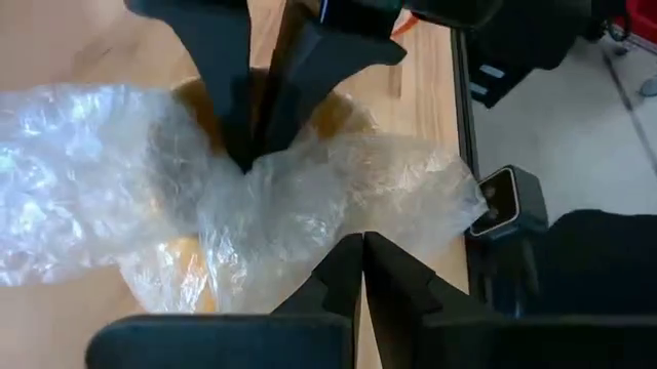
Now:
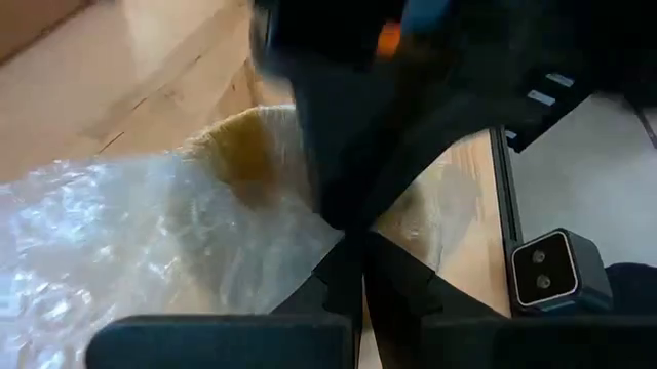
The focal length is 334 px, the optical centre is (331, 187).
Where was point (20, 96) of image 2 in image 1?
out of view
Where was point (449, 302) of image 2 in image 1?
on the gripper
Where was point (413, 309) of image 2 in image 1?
on the gripper
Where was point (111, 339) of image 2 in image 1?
on the gripper
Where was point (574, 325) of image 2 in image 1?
on the gripper
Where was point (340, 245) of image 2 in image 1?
on the gripper
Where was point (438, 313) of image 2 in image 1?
on the gripper
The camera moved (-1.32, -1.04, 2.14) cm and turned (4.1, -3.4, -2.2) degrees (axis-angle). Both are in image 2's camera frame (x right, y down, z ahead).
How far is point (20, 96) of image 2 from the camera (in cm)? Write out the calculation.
Same point in image 1: out of view, so can't triangulate
Depth by eye ≈ 20.9 cm
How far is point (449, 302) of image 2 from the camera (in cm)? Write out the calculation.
Same point in image 1: it moves with the camera, so can't triangulate
Depth by eye ≈ 6.2 cm
